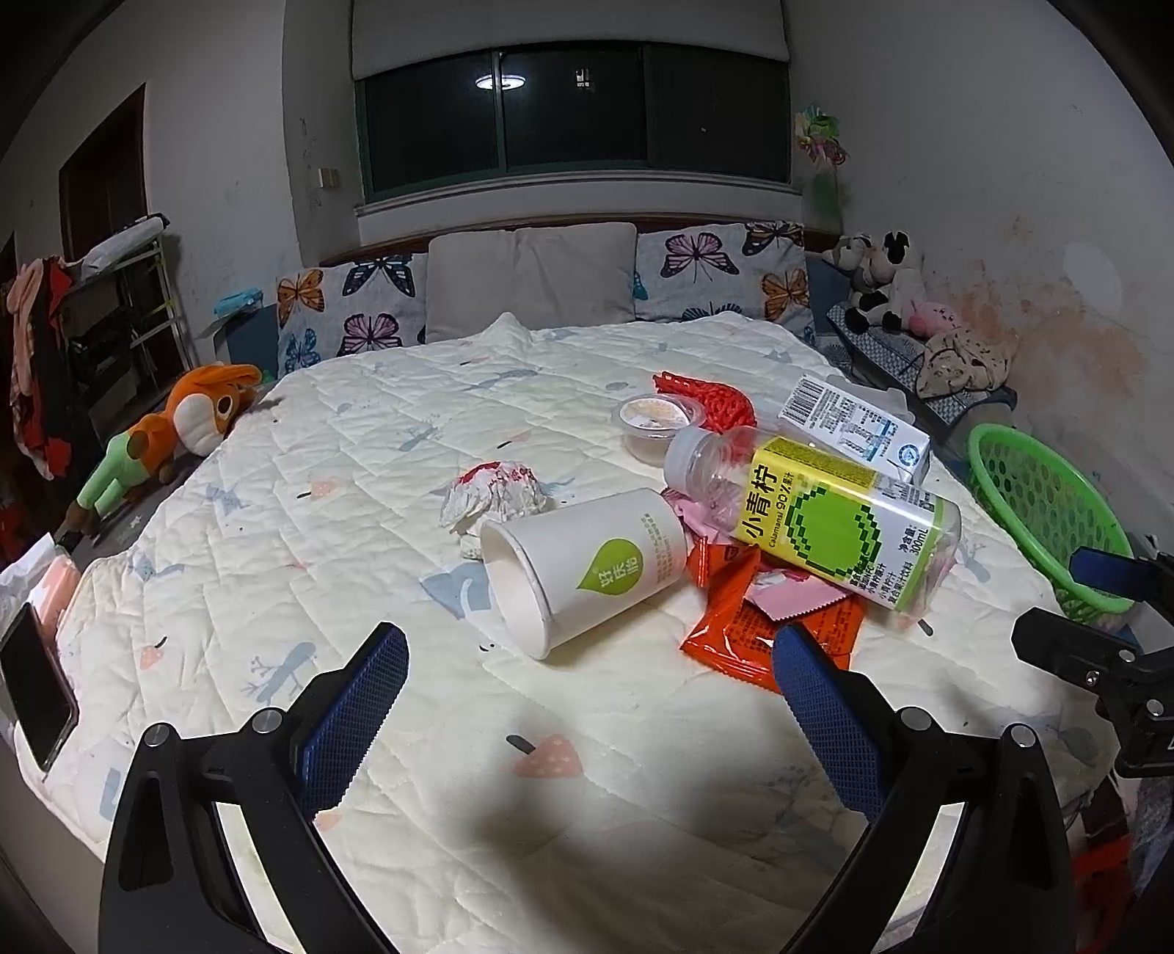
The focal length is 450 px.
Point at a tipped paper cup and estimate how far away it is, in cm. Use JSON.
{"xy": [587, 565], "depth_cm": 18.2}
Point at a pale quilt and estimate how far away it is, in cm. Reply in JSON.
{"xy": [412, 456], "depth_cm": 36.5}
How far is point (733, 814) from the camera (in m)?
0.140
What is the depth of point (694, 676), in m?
0.195
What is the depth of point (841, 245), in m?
1.151
